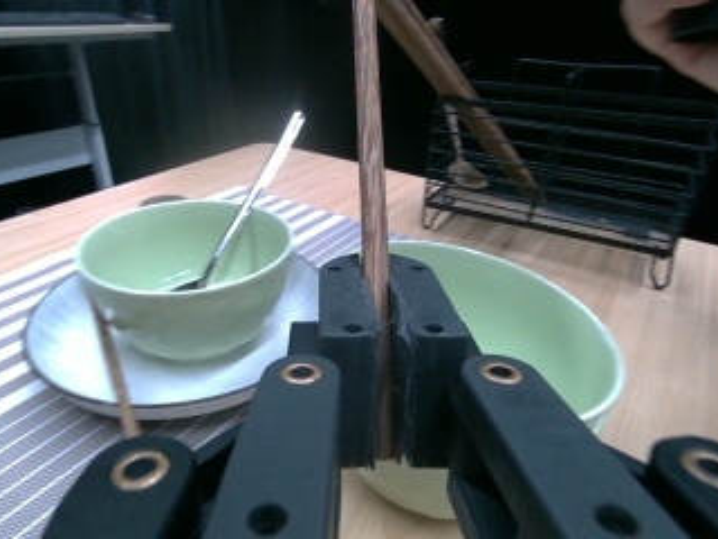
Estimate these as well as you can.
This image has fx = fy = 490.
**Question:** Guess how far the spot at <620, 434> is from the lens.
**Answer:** 26.5 centimetres

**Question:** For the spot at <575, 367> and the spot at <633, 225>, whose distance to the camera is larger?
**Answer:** the spot at <633, 225>

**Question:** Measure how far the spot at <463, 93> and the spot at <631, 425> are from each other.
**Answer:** 27.7 centimetres

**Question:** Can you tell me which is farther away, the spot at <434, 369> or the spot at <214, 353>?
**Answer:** the spot at <214, 353>

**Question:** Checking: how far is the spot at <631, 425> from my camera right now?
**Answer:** 27.1 centimetres

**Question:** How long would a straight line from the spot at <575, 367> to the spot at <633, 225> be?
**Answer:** 32.7 centimetres

